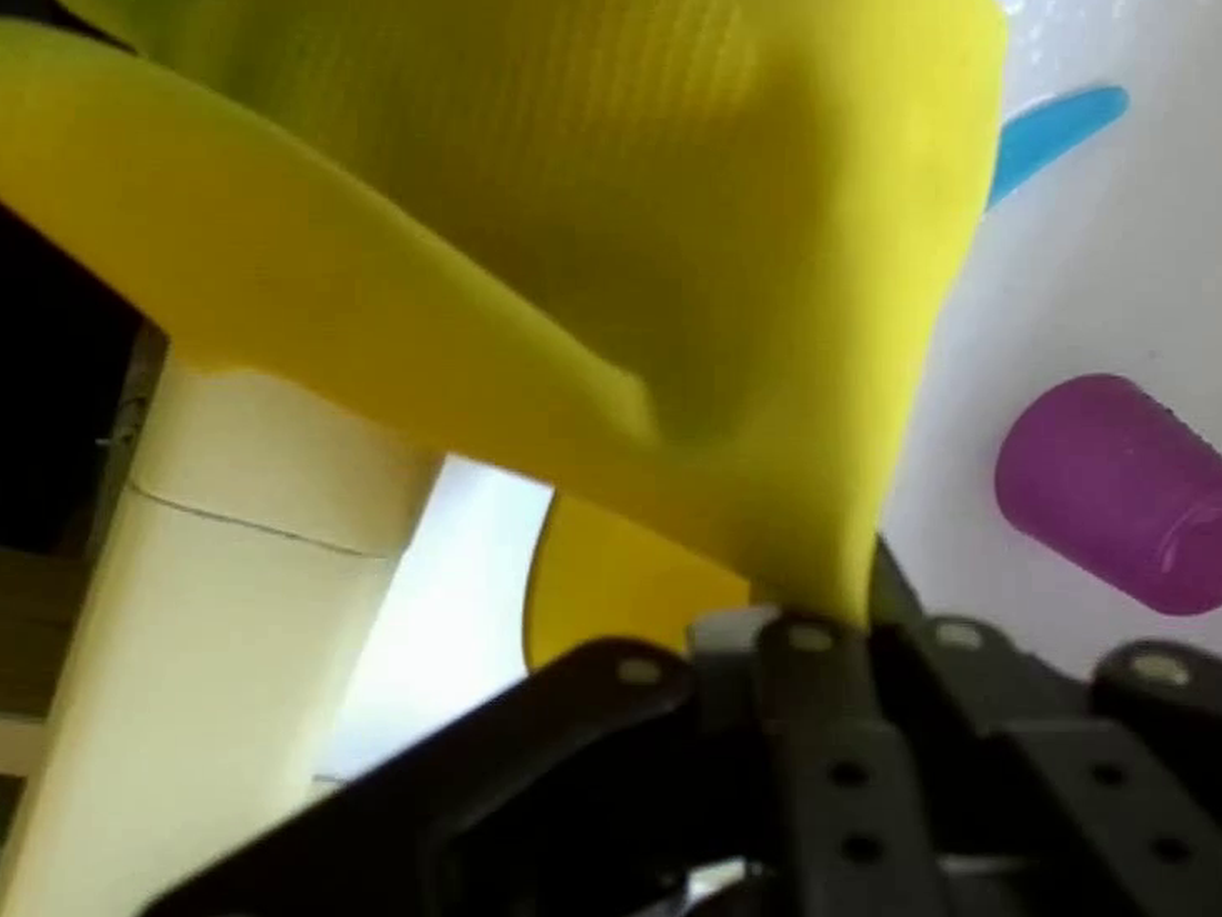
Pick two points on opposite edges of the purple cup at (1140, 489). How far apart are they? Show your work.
Real size: about 6.6 cm
Endpoints: (1089, 572), (1181, 424)
Size in the image = sqrt((1181 - 1089)^2 + (572 - 424)^2) = 174 px
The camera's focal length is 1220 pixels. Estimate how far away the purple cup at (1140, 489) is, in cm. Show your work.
Depth = focal length * real size / size in the image = 1220 * 6.6 / 174 = 46.3 cm
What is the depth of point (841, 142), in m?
0.148
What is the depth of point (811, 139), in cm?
14.8
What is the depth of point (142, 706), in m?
0.243
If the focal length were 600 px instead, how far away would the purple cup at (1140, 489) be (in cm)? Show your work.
Depth = focal length * real size / size in the image = 600 * 6.6 / 174 = 22.8 cm
